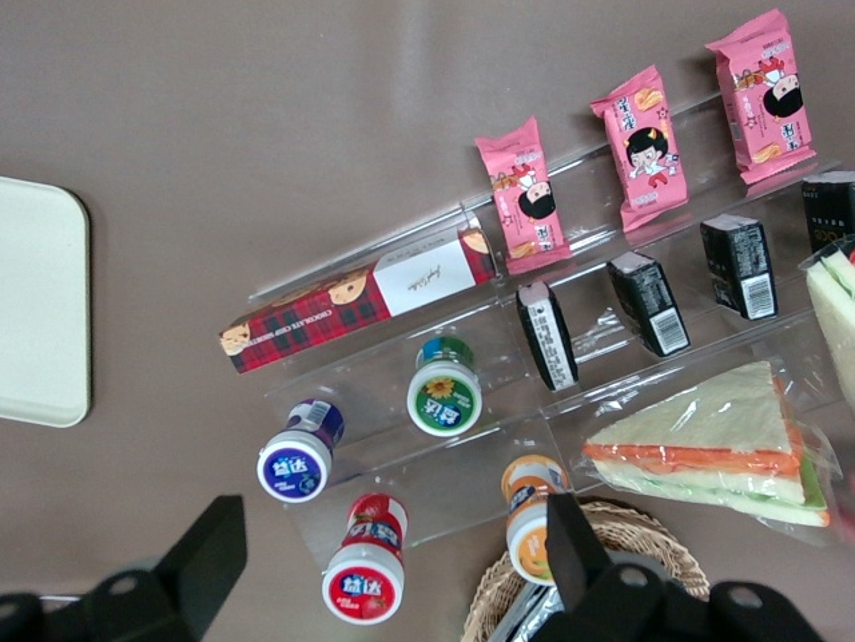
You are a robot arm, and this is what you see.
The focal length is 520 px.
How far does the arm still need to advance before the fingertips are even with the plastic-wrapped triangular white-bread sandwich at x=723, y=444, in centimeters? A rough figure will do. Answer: 16
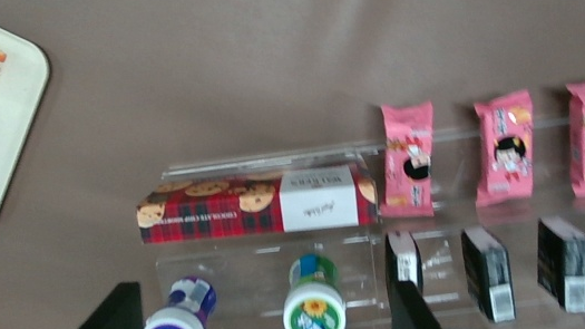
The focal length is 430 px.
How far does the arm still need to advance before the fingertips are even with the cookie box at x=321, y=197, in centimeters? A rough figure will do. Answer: 26
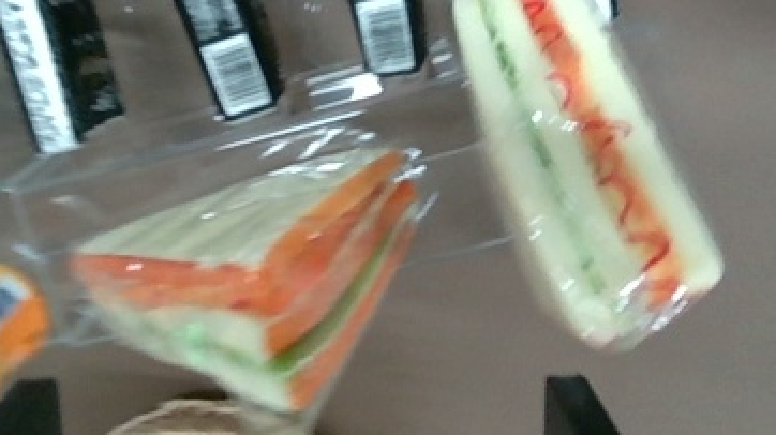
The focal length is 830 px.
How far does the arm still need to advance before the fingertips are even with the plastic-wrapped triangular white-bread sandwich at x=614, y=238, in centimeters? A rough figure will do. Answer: 11
